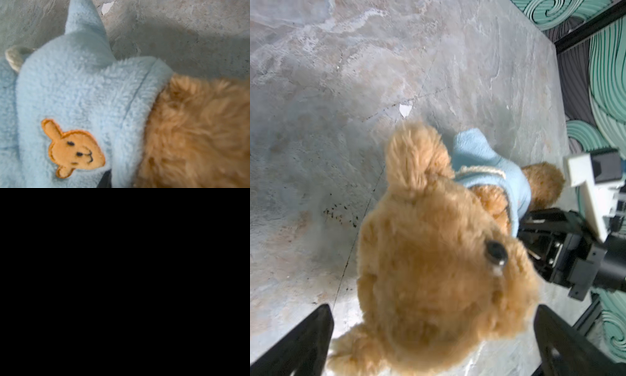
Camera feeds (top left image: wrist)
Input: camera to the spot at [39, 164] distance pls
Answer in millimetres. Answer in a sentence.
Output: The spot at [39, 164] is at a depth of 78 millimetres.
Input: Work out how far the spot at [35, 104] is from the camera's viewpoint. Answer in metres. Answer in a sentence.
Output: Measured from the camera, the spot at [35, 104] is 0.069 metres away.
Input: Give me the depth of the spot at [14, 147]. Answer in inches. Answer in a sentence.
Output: The camera is separated from the spot at [14, 147] by 3.1 inches.
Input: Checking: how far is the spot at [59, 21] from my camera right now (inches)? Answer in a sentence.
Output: Measured from the camera, the spot at [59, 21] is 8.8 inches away.
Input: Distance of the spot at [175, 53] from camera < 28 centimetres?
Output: yes
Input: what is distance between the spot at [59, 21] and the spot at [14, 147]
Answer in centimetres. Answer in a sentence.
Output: From the spot at [59, 21] to the spot at [14, 147] it is 20.7 centimetres.
